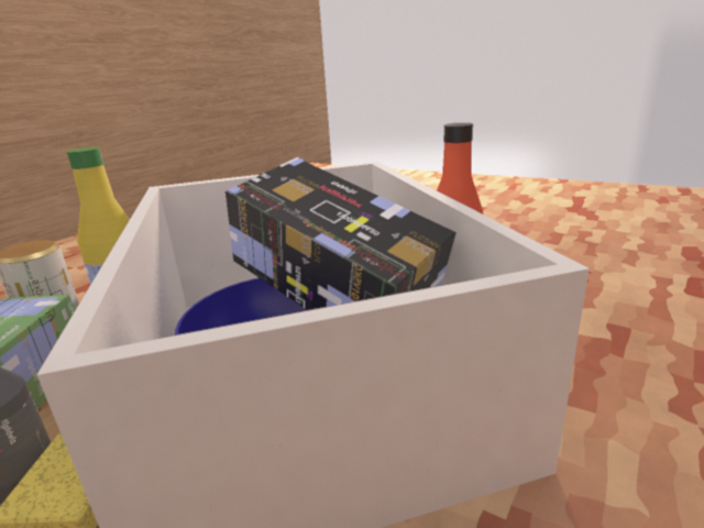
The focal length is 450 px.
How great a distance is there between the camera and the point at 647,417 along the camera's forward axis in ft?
1.273

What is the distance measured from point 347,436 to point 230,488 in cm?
7.3

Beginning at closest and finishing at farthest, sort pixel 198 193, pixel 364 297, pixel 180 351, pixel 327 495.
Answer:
pixel 180 351, pixel 327 495, pixel 364 297, pixel 198 193

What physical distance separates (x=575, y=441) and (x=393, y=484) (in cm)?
17.1

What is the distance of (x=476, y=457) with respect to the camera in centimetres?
31.0

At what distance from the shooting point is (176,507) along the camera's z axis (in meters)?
0.255

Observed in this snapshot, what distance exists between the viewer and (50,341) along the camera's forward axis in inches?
18.31

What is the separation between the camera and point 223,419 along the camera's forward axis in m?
0.242

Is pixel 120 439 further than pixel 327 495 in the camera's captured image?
No

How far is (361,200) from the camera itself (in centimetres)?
40.8

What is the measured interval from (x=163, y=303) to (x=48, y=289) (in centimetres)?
16.5

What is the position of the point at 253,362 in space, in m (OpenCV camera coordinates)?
(-0.051, 0.051, 0.234)

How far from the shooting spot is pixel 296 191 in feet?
1.349

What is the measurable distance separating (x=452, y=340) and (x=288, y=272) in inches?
7.20

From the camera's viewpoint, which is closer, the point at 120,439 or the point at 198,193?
the point at 120,439

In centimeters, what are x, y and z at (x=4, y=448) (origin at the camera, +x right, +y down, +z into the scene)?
(-25.7, 13.6, 33.3)

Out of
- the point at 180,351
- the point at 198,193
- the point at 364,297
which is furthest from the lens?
the point at 198,193

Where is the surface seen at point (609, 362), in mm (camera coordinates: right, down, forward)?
(263, 100, 460)

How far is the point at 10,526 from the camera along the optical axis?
29.8 cm

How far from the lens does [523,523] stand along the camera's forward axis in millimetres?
306

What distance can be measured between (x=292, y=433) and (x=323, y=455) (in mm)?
28

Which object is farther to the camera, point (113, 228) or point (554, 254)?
point (113, 228)

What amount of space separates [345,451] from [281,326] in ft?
0.322
